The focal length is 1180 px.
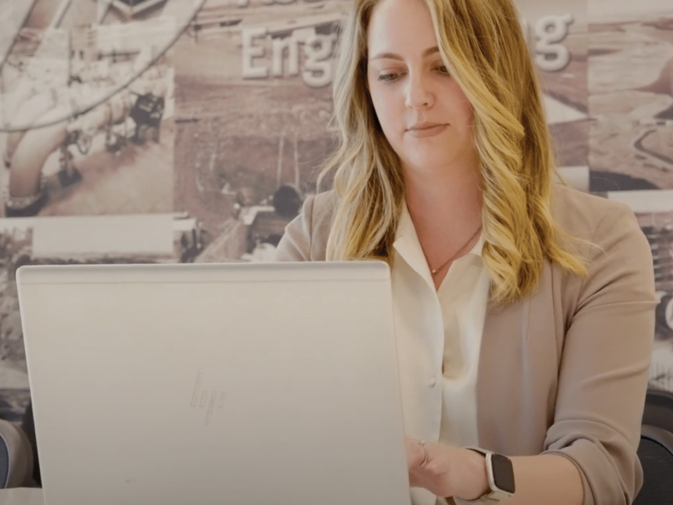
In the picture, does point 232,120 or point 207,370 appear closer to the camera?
point 207,370

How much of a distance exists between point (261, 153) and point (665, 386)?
159cm

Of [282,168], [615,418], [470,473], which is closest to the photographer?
[470,473]

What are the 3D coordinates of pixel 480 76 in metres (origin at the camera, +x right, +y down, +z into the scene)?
(0.23, -0.28, 1.87)

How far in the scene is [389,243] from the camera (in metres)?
2.02

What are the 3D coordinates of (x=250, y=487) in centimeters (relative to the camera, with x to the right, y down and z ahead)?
(-9, 24, 121)

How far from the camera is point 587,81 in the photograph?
393cm

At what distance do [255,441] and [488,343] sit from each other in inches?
28.7

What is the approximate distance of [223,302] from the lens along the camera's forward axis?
1.19 m

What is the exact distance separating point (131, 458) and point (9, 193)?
11.3ft

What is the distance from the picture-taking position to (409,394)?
6.09 feet

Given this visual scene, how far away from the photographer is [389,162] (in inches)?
81.9

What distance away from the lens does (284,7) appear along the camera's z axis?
14.0ft

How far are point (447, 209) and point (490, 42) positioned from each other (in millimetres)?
310

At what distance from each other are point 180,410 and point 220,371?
62 millimetres

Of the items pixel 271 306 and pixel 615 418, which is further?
pixel 615 418

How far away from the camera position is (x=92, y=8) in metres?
4.49

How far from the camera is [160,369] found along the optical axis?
122cm

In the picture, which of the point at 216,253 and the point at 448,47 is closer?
the point at 448,47

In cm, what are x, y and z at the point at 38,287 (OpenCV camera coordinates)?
(-32, 4, 126)

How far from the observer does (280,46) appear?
4.26 m

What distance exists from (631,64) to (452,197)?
207cm

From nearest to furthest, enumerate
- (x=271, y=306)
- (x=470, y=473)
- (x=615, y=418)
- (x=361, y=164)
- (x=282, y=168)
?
(x=271, y=306), (x=470, y=473), (x=615, y=418), (x=361, y=164), (x=282, y=168)
